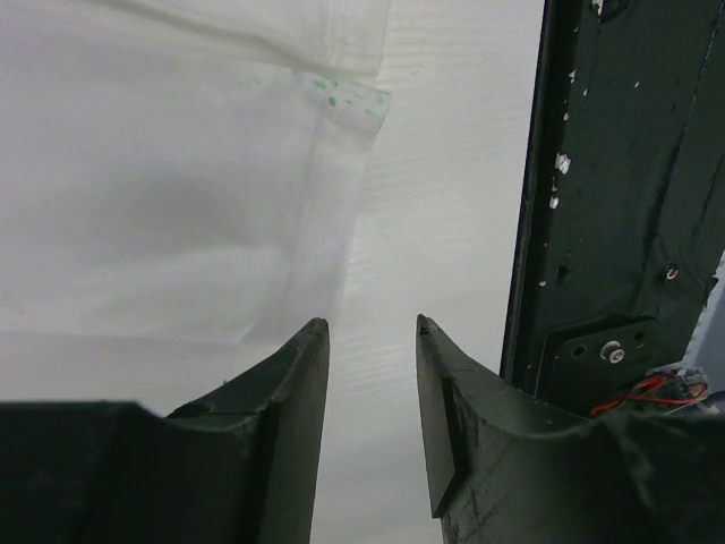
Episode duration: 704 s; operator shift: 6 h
I want to know how far point (160, 254) is from the black rail located at (612, 170). Answer in millimeters. Approx. 202 millimetres
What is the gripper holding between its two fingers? The gripper isn't holding anything between its fingers.
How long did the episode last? The episode lasted 704 seconds.
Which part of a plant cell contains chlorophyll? The chloroplast
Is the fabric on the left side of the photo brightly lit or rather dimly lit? Rather dimly lit
Depth estimate for the black rail located at (612, 170), please. Answer in millimeters. Approx. 206 millimetres
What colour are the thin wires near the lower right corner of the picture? The wires near the lower right corner are red.
